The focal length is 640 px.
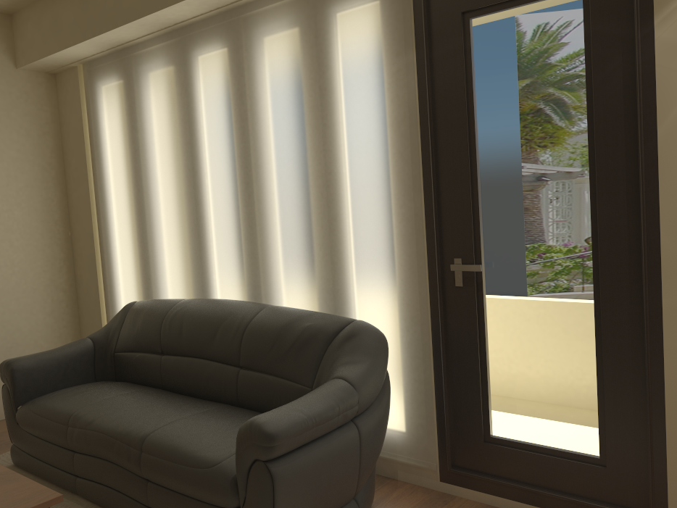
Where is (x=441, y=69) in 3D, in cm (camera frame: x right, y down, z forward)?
(47, -84, 294)

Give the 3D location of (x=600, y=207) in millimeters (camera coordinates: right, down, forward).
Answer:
(1037, -184, 2562)

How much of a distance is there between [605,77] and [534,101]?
0.30 meters

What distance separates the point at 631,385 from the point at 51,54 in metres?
4.15

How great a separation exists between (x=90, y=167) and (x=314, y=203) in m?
2.33

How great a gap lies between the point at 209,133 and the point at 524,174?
78.6 inches

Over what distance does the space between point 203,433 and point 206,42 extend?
7.59 feet

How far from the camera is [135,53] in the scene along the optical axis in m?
4.31

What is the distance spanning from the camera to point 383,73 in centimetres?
308

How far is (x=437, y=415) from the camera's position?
10.2 feet

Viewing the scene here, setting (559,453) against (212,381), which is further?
(212,381)

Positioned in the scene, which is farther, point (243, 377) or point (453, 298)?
point (243, 377)

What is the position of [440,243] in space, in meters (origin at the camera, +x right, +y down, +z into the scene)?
(0.48, -0.05, 3.02)

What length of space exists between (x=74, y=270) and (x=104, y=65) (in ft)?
5.47

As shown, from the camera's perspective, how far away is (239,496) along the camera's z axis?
249 centimetres

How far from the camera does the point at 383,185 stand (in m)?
3.15

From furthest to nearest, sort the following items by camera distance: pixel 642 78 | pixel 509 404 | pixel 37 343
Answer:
pixel 37 343 > pixel 509 404 > pixel 642 78

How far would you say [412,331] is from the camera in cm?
314

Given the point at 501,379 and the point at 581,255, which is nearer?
the point at 581,255

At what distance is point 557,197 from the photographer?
8.86 ft

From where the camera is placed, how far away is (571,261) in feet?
8.82

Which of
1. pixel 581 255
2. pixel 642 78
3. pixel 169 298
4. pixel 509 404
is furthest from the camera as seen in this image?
pixel 169 298

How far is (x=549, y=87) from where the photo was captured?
2671mm
